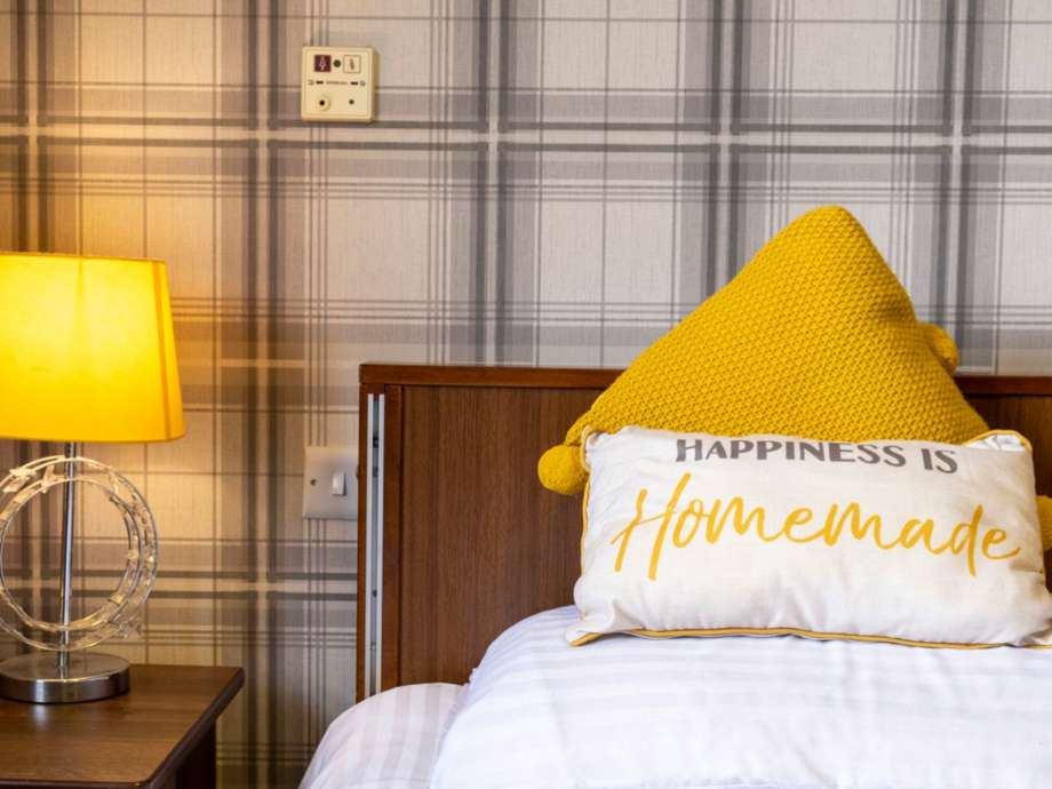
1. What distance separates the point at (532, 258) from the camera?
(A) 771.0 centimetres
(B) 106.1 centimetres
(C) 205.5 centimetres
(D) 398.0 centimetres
(C) 205.5 centimetres
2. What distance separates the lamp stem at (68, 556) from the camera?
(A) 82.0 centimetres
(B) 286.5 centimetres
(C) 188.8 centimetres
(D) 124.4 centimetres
(C) 188.8 centimetres
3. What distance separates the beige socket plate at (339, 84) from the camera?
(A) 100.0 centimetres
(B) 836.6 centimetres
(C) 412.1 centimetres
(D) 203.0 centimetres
(D) 203.0 centimetres
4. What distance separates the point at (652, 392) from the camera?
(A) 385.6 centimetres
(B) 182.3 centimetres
(B) 182.3 centimetres
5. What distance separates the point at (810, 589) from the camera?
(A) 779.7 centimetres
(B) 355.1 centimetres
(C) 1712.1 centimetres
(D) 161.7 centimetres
(D) 161.7 centimetres
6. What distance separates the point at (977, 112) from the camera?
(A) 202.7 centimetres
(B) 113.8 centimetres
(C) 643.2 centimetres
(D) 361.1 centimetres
(A) 202.7 centimetres
